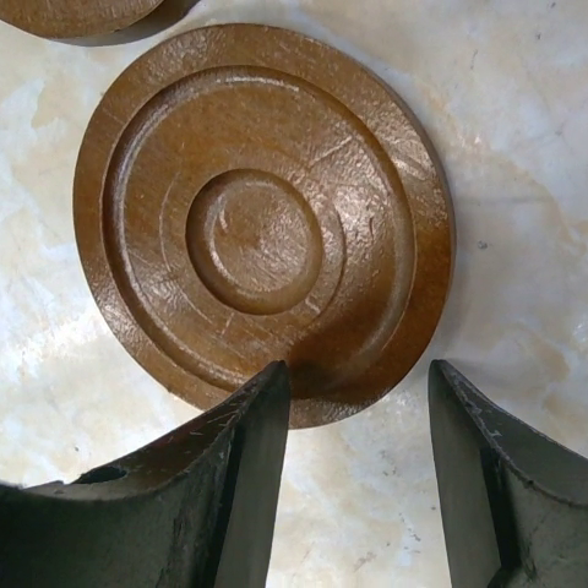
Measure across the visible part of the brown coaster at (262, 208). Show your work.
Real size ≈ 10.7 cm
Opposite edges: (75, 185), (451, 260)
Size in pixels = √((451 − 75)² + (260 − 185)²) = 383 px
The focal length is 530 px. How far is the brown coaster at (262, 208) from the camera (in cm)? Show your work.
Distance from the camera = focal length × real size / size in pixels = 530 × 10.7 / 383 = 14.8 cm
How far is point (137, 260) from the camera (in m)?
0.15
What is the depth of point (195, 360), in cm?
16.1
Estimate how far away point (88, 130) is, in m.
0.14
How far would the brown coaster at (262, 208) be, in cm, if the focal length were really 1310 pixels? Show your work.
Distance from the camera = focal length × real size / size in pixels = 1310 × 10.7 / 383 = 36.6 cm
